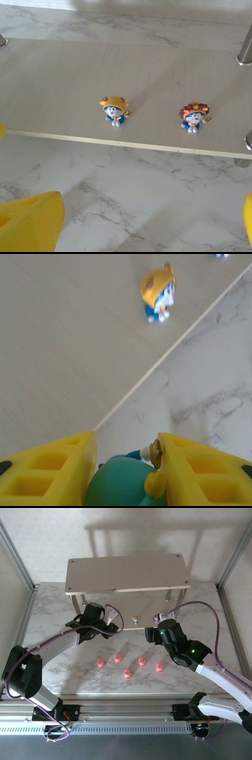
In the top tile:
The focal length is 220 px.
Distance the end effector must still advance to come level with the red figurine at 194,117, in centimetres? Just the number.
18.6

Please estimate how far the yellow-orange figurine at 114,109 lies ahead of the gripper tips along its pointing axis. Use centimetres. Just the number.
19.7

Looking at the image, is the yellow-orange figurine at 114,109 situated on the gripper's left or right?
left

Could you tell me how far to the left or right the red figurine at 194,117 is from the fingers, in centimetres? Just the number. Use signs: + is right.
5.1

